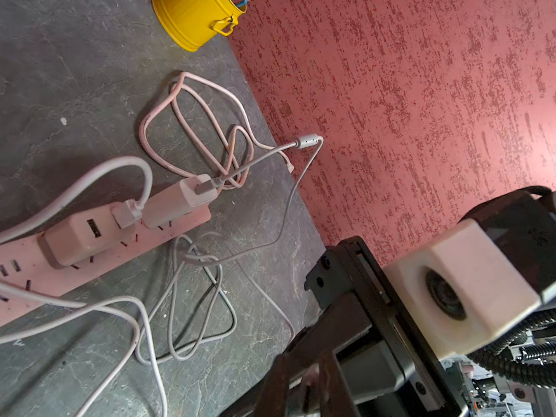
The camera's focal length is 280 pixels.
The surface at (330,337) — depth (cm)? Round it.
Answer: 13cm
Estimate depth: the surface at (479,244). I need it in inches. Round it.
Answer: 3in
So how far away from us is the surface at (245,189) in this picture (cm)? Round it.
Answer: 51cm
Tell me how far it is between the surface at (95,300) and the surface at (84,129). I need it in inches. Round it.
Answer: 6in
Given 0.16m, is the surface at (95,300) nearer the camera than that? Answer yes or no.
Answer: no
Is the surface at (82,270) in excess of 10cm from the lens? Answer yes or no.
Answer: yes
